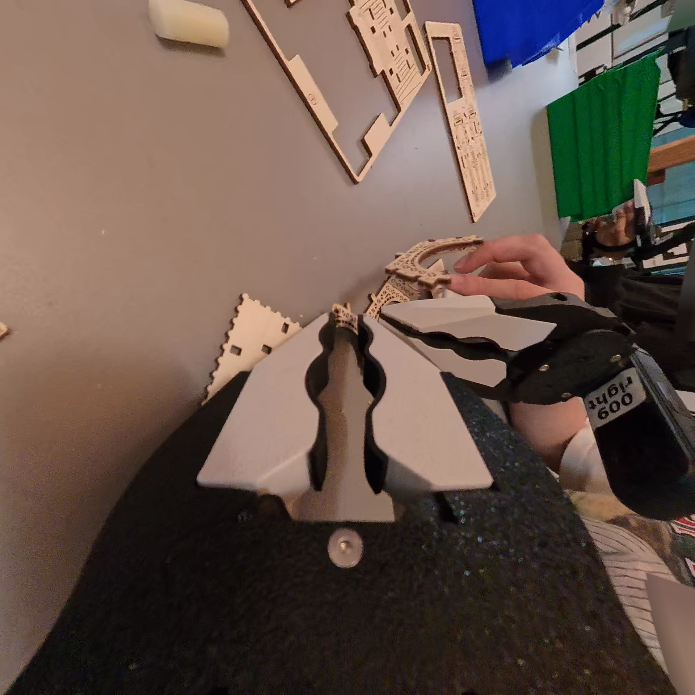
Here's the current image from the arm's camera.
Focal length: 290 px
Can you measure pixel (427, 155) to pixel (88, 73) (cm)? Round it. 22 cm
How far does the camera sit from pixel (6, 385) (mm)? 74 mm
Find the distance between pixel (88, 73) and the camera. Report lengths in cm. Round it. 9 cm
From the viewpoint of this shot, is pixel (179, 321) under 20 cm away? yes
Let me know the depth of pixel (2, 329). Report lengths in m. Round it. 0.07 m
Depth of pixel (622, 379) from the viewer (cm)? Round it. 19 cm
